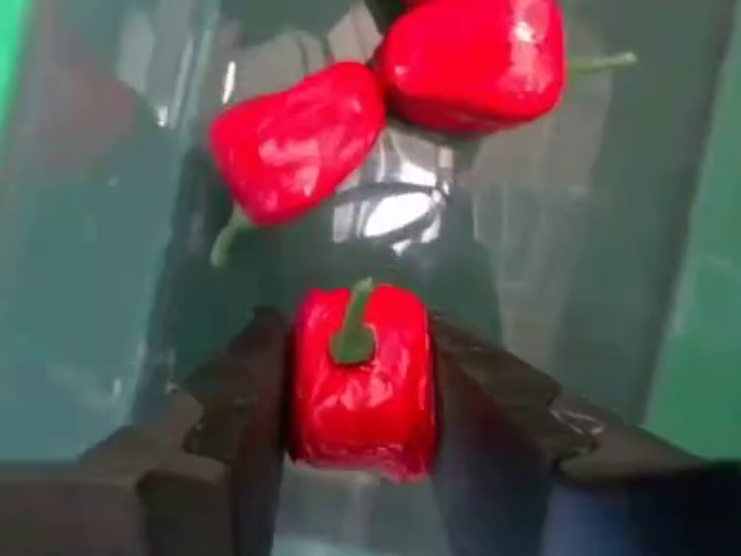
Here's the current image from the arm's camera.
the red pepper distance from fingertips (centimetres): 2.2
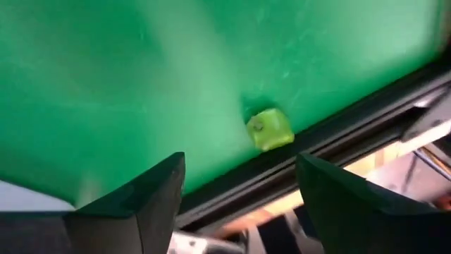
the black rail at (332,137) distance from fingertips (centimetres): 12.3
